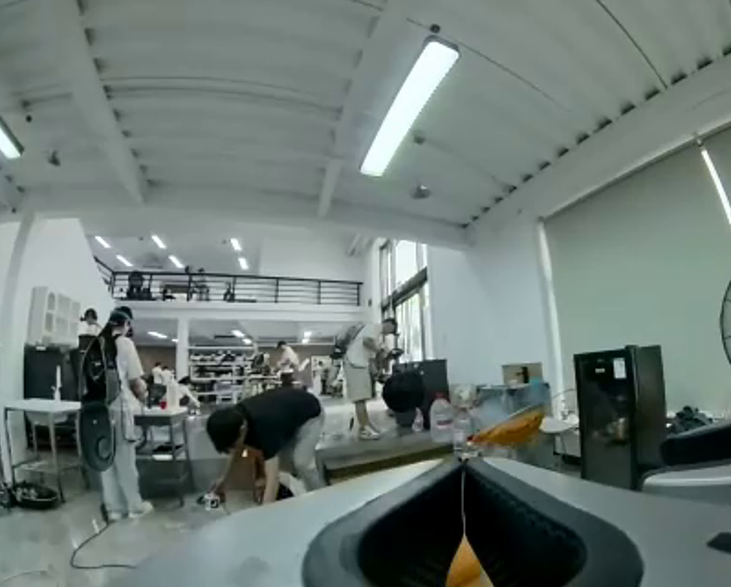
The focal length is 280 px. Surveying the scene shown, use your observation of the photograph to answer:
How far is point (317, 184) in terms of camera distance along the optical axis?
2.73m

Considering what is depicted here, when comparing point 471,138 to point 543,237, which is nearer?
point 471,138

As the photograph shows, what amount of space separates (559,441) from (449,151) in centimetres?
273.2

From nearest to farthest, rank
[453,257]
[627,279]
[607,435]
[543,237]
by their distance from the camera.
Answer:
1. [607,435]
2. [627,279]
3. [543,237]
4. [453,257]

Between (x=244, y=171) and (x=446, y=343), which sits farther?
(x=446, y=343)

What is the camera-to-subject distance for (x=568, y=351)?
2.04 metres

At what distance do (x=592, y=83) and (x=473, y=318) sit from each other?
2.73 m

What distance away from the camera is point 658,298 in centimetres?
128.4

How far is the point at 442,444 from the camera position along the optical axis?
7.980 feet

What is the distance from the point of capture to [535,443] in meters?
1.78

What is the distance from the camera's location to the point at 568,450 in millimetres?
1681

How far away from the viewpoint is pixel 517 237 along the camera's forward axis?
8.497 ft

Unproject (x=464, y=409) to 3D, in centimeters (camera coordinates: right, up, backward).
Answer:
(89.2, -110.9, -234.6)

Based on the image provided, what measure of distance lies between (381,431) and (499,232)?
2.72 meters

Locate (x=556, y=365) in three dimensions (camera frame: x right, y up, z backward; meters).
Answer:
(1.722, -0.662, -2.068)

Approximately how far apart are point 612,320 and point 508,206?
1.61 m

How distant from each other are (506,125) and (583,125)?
2.096 feet

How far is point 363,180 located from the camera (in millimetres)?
2652

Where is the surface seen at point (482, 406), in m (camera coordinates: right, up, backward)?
(1.021, -1.030, -2.207)

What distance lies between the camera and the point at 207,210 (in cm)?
268.5

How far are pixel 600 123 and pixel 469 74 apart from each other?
3.749ft

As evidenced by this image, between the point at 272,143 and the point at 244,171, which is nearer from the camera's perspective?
the point at 272,143

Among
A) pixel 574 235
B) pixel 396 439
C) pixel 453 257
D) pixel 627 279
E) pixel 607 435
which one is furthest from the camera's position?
pixel 453 257
